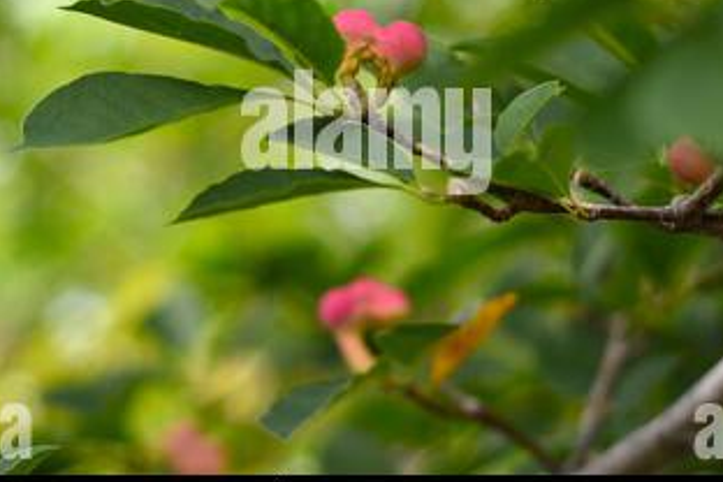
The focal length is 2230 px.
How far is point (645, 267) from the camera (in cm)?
93.2
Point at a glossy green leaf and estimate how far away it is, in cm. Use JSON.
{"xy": [186, 24], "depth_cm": 63.2}
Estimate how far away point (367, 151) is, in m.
0.66
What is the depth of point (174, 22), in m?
0.63
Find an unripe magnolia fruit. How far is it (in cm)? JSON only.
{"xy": [381, 42], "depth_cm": 65.8}
